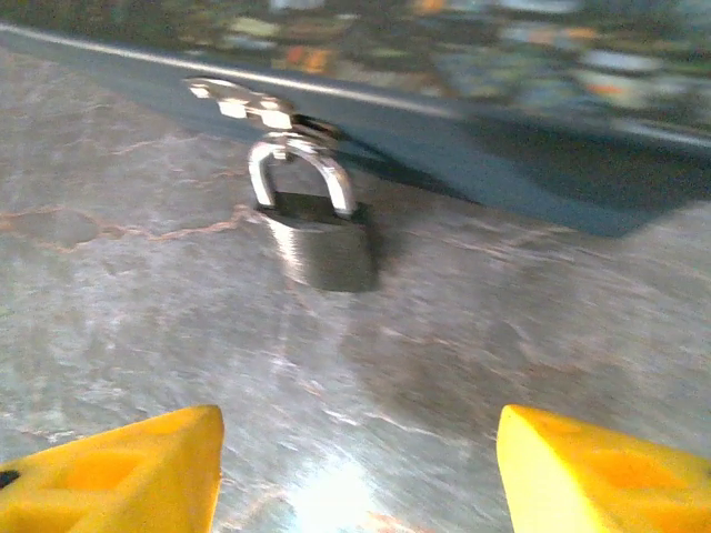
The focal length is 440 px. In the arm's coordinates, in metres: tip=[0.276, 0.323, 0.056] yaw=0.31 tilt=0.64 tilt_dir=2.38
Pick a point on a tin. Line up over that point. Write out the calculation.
Tin: pixel (533, 167)
Where the gripper would land: (405, 393)
Gap right in the picture ≈ 0.035 m
Gap up in the picture ≈ 0.048 m
Picture right, in the arm's axes = (cos(yaw), sin(yaw)) = (cos(0.31), sin(0.31)) = (0.952, 0.305)
Picture up, in the arm's axes = (-sin(yaw), cos(yaw)) = (-0.305, 0.952)
Move = gap right × picture right + gap up × picture up = 0.035 × (0.952, 0.305) + 0.048 × (-0.305, 0.952) = (0.019, 0.056) m
Target = tip + move = (0.276, 0.323) + (0.019, 0.056) = (0.295, 0.379) m
Length of the move = √(0.019² + 0.056²) = 0.059 m
Lined up before moving (within 0.02 m)? 0.059 ≥ 0.02, so no
